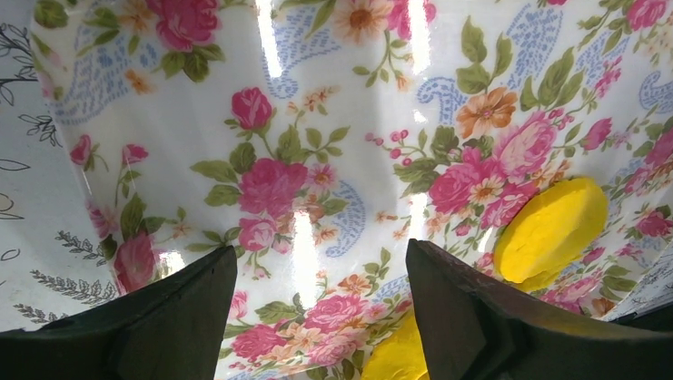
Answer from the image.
The distance from the wrapper at [551, 228] to the spot at [143, 242] is 0.184 metres.
The distance from the spot at [321, 28] to the dough at [399, 374] is 0.184 metres.
The distance from the spot at [450, 141] to the spot at [318, 331] is 0.116 metres.
The distance from the spot at [385, 337] to the spot at [168, 153] is 0.164 metres.
Relative to the camera, the dough at [399, 374] sits at a depth of 0.214 metres.
Out of the wrapper at [551, 228] and the spot at [168, 153], closest to the camera is the spot at [168, 153].
